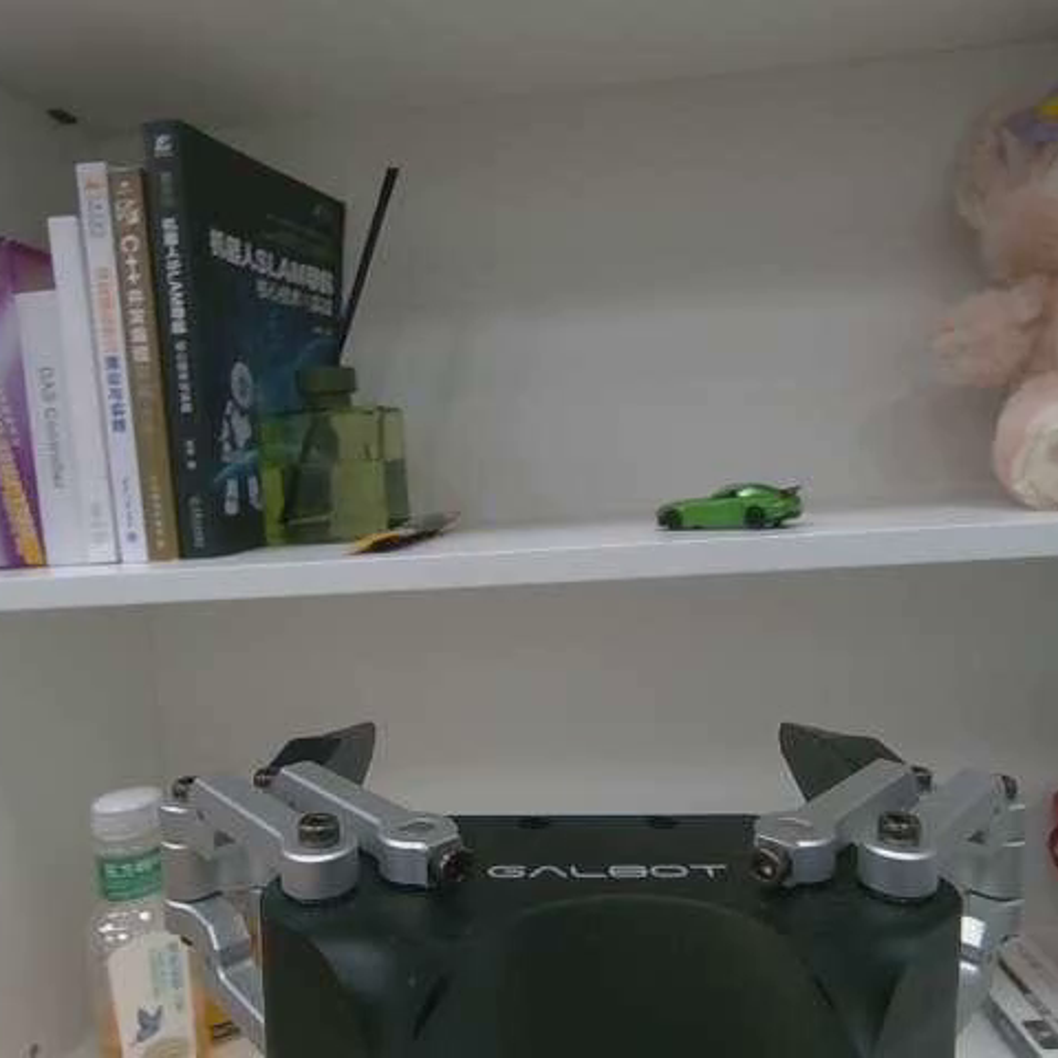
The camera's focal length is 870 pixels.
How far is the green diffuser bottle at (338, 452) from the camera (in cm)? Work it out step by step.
Real size ~ 9.3 cm
Edge pixels: (262, 459), (401, 448)
Size in the image = sqrt((401 - 262)**2 + (459 - 448)**2) = 139 px
Depth = focal length * real size / size in the image = 870 * 9.3 / 139 = 58.2 cm
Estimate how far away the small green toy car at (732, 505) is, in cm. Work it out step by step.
Real size ~ 7.9 cm
Edge pixels: (659, 507), (800, 504)
Size in the image = sqrt((800 - 659)**2 + (507 - 504)**2) = 141 px
Depth = focal length * real size / size in the image = 870 * 7.9 / 141 = 48.7 cm
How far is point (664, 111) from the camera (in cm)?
64.8
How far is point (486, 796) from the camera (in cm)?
71.8
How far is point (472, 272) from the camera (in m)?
0.675
